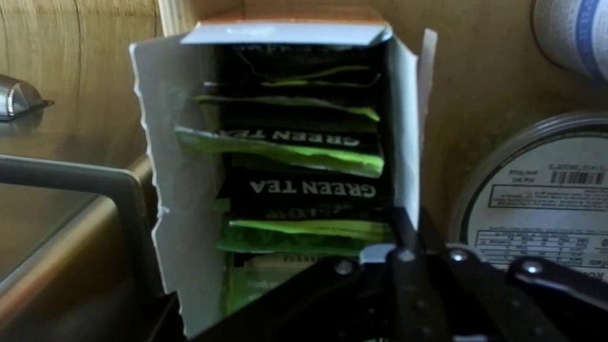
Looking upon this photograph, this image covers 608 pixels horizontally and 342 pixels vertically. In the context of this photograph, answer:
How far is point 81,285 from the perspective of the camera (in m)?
0.177

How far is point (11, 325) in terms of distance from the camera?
0.143 meters

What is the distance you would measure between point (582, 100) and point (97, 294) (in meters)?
0.271

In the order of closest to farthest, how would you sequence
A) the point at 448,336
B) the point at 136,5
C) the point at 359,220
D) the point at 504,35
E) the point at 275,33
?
the point at 448,336, the point at 275,33, the point at 359,220, the point at 504,35, the point at 136,5

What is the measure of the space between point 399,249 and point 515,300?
0.038 metres

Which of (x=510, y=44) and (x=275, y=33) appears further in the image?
(x=510, y=44)

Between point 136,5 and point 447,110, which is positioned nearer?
point 447,110

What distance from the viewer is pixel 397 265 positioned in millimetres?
119

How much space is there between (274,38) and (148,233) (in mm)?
131

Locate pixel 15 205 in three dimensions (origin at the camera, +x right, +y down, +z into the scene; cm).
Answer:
(-11.7, 1.4, 18.7)

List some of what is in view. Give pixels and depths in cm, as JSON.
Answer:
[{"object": "round container", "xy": [568, 205], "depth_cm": 21.3}, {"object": "box", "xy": [184, 199], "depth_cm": 17.1}]

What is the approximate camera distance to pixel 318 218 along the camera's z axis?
6.88 inches

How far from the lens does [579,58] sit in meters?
0.200

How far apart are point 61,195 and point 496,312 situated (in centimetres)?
17.9

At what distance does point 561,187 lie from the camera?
20.9 centimetres

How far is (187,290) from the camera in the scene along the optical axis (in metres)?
0.179

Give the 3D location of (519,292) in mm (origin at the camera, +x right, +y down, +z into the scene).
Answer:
(49, 28, 99)

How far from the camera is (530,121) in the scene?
203 millimetres
